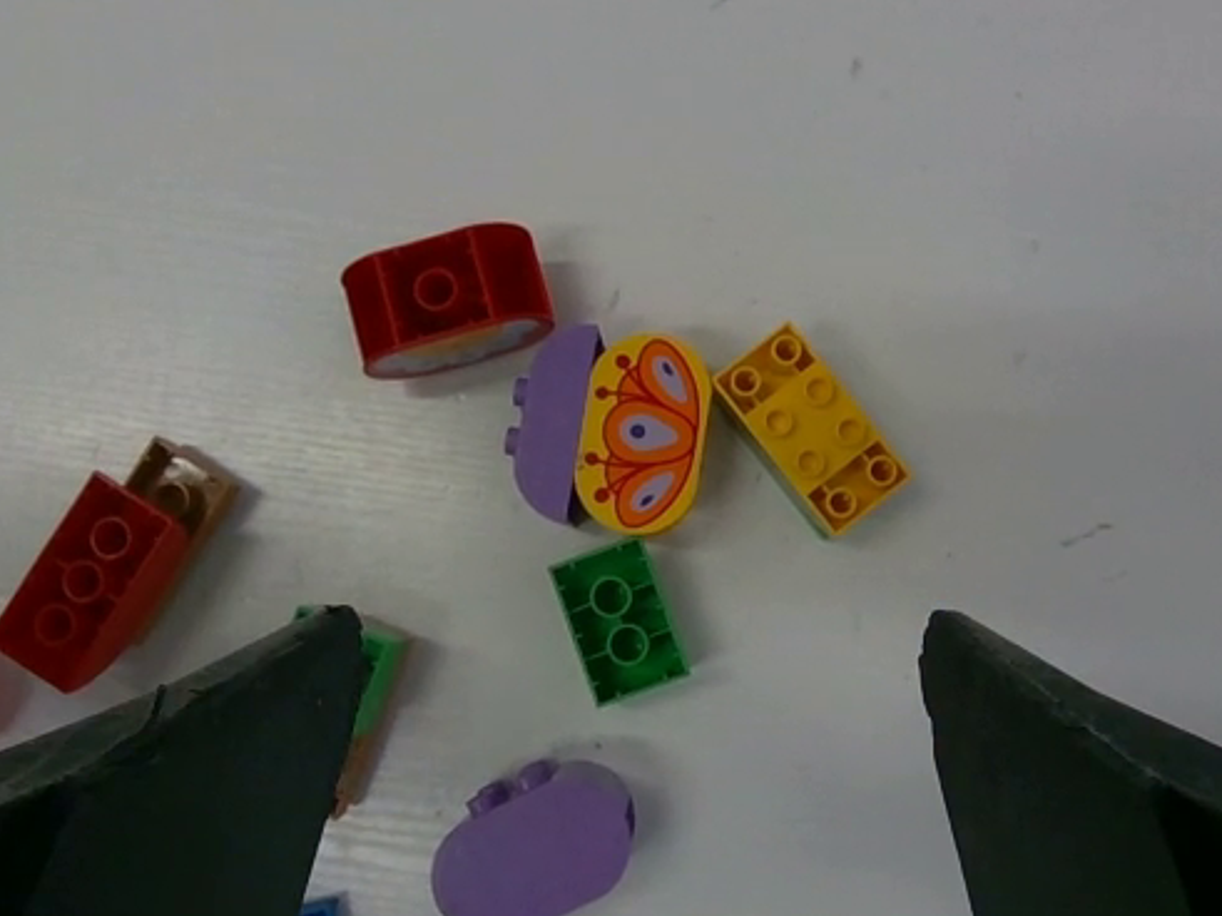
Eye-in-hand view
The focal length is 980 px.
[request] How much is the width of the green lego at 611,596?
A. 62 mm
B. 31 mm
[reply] B
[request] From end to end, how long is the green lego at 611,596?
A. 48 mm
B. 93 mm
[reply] A
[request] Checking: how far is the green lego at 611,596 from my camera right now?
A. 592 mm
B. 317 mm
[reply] B
